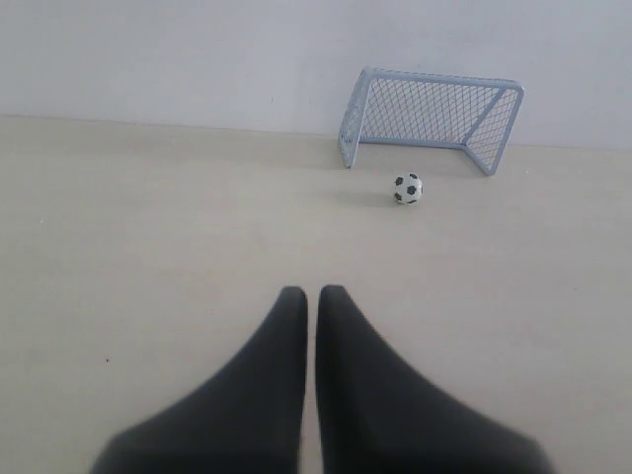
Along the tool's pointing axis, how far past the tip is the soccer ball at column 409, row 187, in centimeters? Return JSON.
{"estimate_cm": 41.9}
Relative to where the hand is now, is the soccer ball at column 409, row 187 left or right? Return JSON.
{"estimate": "right"}
